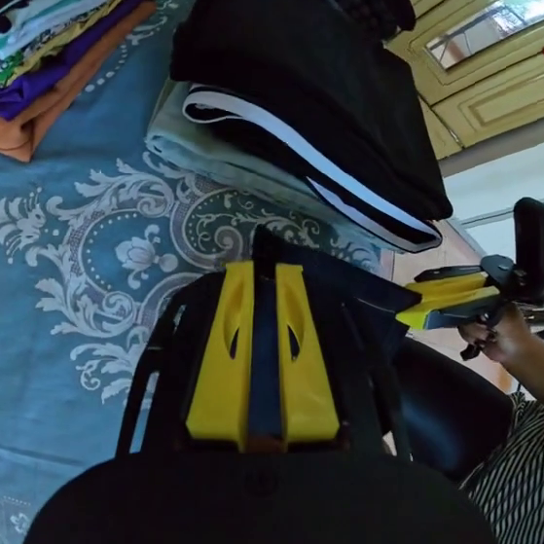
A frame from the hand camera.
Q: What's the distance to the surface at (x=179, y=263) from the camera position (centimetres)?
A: Around 40.1 centimetres.
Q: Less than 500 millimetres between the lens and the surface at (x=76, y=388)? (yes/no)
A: Yes.
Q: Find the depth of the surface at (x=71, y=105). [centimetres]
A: Around 32.2 centimetres.
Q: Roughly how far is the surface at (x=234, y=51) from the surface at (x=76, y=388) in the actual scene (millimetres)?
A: Around 477 millimetres.
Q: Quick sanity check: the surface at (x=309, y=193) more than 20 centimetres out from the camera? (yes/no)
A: Yes.
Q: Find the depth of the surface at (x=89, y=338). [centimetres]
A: Around 32.3 centimetres.
